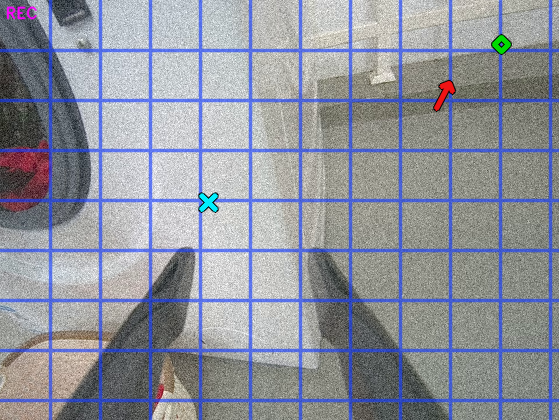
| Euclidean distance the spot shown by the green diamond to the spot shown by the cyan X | 43 inches |
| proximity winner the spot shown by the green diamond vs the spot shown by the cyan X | the spot shown by the cyan X |
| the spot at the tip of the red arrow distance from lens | 32 inches |
